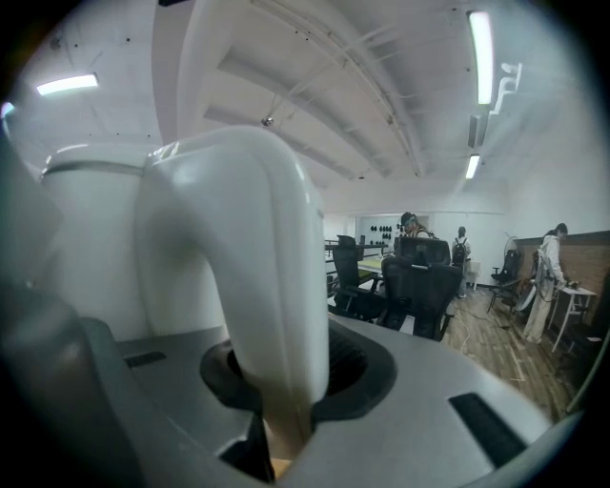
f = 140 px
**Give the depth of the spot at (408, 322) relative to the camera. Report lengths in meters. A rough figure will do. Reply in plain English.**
Around 0.8 m.

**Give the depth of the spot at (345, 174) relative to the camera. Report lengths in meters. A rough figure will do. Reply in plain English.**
Around 5.2 m.

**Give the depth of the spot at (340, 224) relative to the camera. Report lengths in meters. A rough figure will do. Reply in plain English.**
Around 5.8 m.

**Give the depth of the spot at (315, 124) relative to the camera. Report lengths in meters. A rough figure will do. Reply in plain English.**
Around 2.7 m.

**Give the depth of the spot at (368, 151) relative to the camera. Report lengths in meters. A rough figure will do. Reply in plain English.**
Around 3.5 m.

